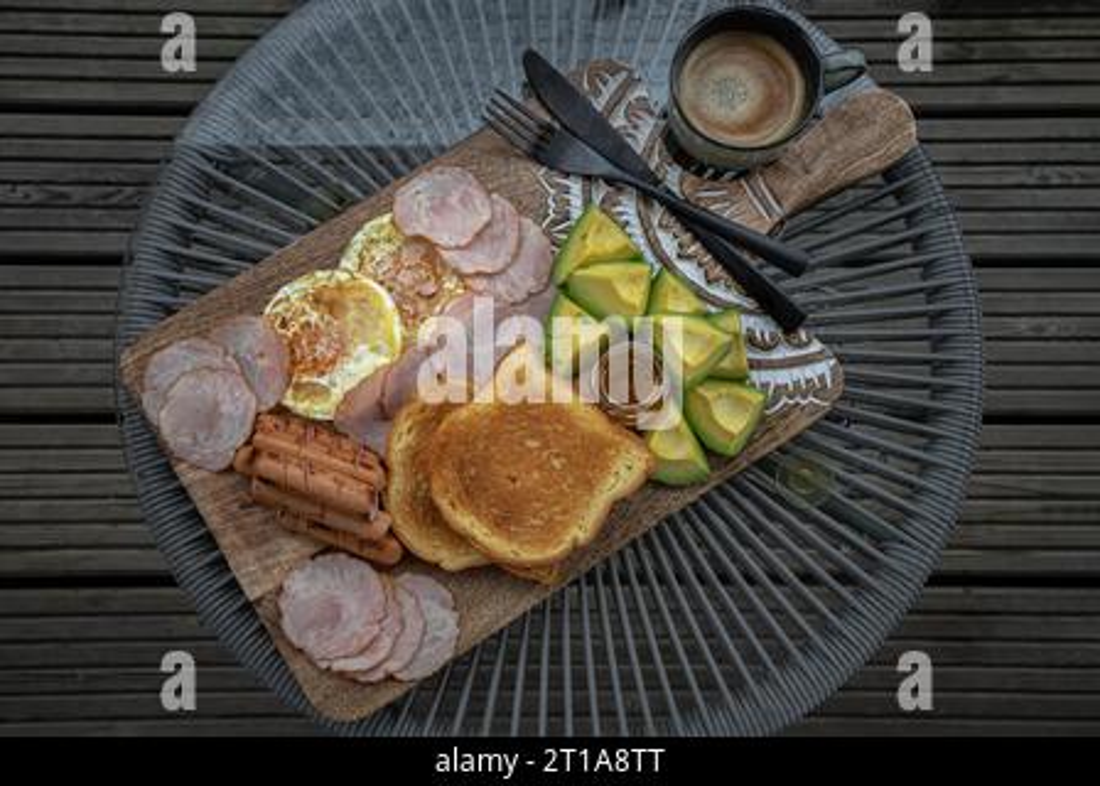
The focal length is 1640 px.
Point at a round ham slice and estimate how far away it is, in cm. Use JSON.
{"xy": [332, 607], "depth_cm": 92.7}
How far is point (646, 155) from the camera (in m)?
0.984
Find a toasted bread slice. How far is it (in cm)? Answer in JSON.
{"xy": [531, 477], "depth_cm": 94.5}
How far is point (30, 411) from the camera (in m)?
1.217
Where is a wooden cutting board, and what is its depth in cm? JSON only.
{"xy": [556, 210], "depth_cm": 97.7}
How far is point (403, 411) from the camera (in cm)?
92.7
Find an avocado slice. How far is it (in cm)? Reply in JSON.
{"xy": [723, 413], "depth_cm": 94.9}
